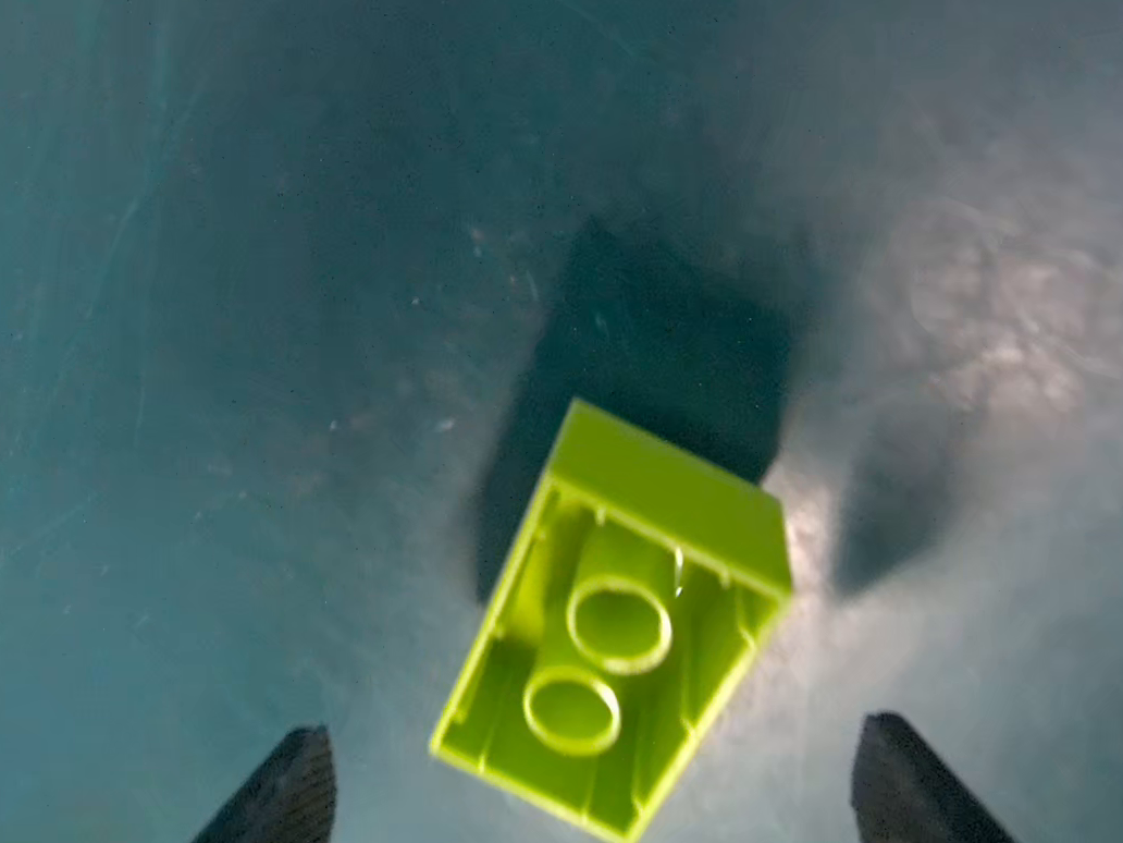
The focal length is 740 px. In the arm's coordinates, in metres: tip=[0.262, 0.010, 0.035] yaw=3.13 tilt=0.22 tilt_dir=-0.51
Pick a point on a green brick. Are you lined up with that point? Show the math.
Green brick: at (609, 621)
Where the gripper would land: (565, 731)
Offset right in the picture ≈ 0.006 m
Offset up in the picture ≈ 0.018 m
Picture right, in the arm's axes = (cos(yaw), sin(yaw)) = (cos(3.13), sin(3.13)) = (-1.000, 0.012)
Picture up, in the arm's axes = (-sin(yaw), cos(yaw)) = (-0.012, -1.000)
Move = offset right × picture right + offset up × picture up = 0.006 × (-1.000, 0.012) + 0.018 × (-0.012, -1.000) = (-0.006, -0.018) m
Goal = tip + move = (0.262, 0.010) + (-0.006, -0.018) = (0.256, -0.008) m
Length of the move = √((-0.006)² + (-0.018)²) = 0.019 m
Lined up (within 0.02 m)? 0.019 < 0.02, so yes
